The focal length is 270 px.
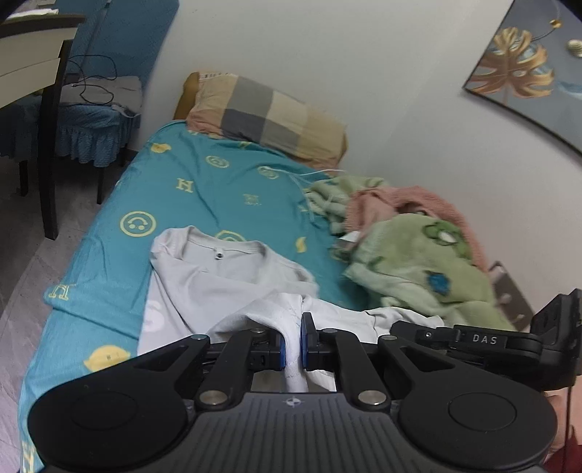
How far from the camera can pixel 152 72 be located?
101.9 cm

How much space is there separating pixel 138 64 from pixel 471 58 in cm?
171.7

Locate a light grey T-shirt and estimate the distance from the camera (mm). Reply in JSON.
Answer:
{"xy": [204, 280], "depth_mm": 450}

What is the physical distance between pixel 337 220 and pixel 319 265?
0.22 meters

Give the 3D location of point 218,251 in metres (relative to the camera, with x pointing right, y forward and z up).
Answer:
(-0.157, 0.552, 0.007)

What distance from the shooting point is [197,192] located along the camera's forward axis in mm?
678

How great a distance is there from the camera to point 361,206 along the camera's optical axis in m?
0.85

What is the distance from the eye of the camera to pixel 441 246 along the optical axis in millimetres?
592

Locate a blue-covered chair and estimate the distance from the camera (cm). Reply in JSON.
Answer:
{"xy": [91, 120], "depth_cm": 73.6}

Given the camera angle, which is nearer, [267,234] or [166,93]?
[267,234]

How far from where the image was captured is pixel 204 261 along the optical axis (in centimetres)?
51.4

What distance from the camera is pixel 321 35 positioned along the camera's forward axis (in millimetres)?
1012

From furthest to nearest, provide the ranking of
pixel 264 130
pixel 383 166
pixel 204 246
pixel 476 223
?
pixel 383 166 > pixel 264 130 > pixel 476 223 > pixel 204 246

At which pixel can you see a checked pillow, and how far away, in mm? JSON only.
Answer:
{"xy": [269, 116], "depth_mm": 1059}

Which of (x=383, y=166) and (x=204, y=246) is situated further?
(x=383, y=166)

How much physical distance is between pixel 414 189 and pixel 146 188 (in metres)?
0.78

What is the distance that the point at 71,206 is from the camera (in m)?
0.89

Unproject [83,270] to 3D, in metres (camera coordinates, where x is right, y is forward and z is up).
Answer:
(-0.366, 0.368, -0.028)

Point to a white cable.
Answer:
(327, 170)

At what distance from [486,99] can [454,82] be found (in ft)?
0.88

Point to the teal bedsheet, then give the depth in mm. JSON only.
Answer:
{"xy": [218, 181], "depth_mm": 763}

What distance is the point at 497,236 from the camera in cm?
81.2
